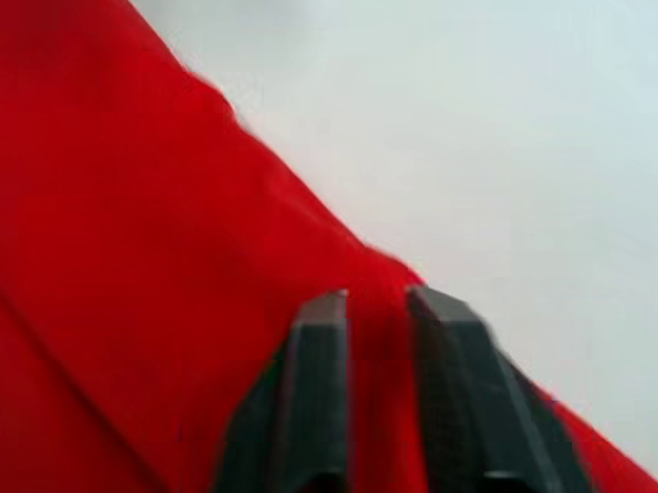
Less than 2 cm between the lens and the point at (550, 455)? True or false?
False

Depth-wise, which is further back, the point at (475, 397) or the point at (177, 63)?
The point at (177, 63)

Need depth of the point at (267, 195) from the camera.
Around 13.4 cm

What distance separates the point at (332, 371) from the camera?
Around 6.6 cm

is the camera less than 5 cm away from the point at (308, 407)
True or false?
False

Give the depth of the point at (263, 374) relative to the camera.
Around 7.1 cm

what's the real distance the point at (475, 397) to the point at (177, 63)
Around 15.3 cm

